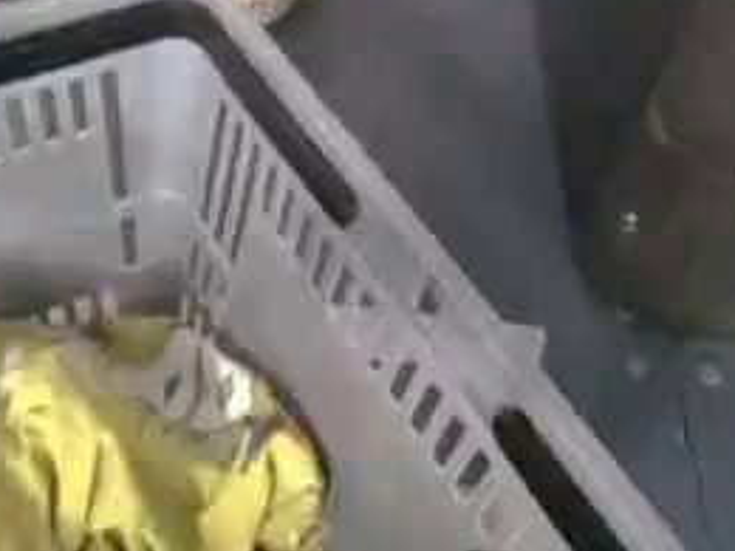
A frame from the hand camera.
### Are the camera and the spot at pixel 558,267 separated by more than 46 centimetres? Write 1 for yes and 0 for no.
1

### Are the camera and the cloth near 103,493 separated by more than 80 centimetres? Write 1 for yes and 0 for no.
0

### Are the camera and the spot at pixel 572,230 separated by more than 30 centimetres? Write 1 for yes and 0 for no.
1

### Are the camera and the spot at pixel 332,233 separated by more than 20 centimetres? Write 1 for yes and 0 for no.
1

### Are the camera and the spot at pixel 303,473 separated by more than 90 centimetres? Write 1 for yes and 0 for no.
0

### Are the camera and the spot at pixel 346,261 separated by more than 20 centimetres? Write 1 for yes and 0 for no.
1

